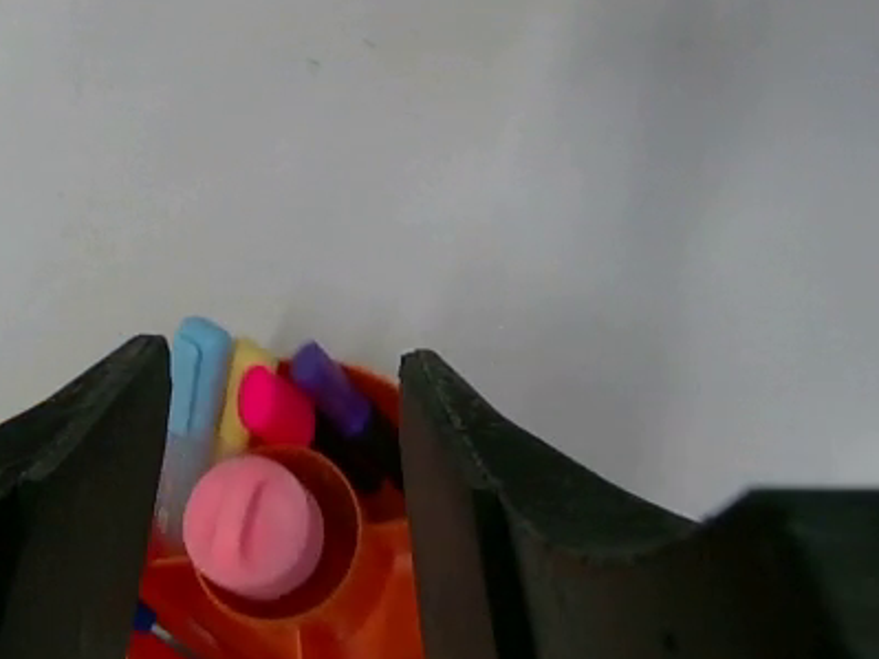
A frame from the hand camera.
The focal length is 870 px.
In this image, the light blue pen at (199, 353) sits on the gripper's left.
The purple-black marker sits 7 inches from the gripper's fingertips.
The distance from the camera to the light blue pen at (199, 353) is 12 inches.
